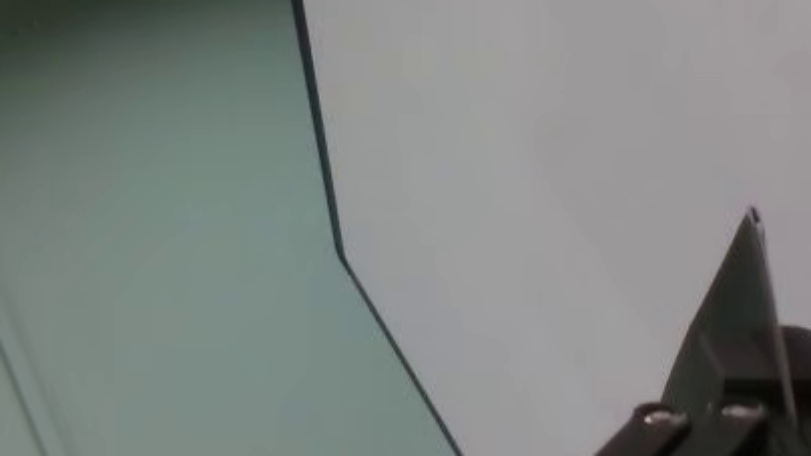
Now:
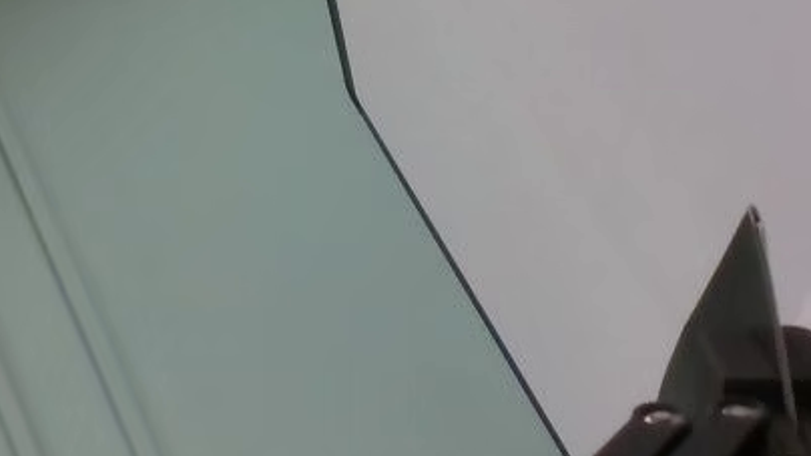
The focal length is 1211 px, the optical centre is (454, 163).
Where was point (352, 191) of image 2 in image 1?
[325, 341]
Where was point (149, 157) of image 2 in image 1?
[125, 306]
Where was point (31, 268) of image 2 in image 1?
[4, 418]
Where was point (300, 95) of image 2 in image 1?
[275, 245]
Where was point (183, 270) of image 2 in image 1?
[157, 420]
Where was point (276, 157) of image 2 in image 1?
[250, 307]
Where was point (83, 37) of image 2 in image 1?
[63, 187]
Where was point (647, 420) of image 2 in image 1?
on the gripper
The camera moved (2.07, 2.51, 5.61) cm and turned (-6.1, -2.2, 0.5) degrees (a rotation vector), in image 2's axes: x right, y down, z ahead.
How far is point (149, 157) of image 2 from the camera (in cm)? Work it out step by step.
In image 1: (125, 306)
Lens distortion: small
With the camera's turn undone = (125, 306) rotated by (6.1, 2.2, -0.5) degrees = (177, 178)
Parallax in x = 177 − 149 = 28 px
Pixels from centre = 177 − 454 = -277 px
Depth = (focal length × move right − pixels from centre × move ahead) / parallax = (1211 × 2.07 − (-277) × 5.61) / 28 = (2506.77 − (-1553.97)) / 28 = 4060.74 / 28 = 145.0 cm
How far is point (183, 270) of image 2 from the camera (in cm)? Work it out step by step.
In image 1: (157, 420)
Lens distortion: small
With the camera's turn undone = (157, 420) rotated by (6.1, 2.2, -0.5) degrees = (212, 288)
Parallax in x = 212 − 183 = 29 px
Pixels from centre = 212 − 454 = -242 px
Depth = (focal length × move right − pixels from centre × move ahead) / parallax = (1211 × 2.07 − (-242) × 5.61) / 29 = (2506.77 − (-1357.62)) / 29 = 3864.39 / 29 = 133.3 cm
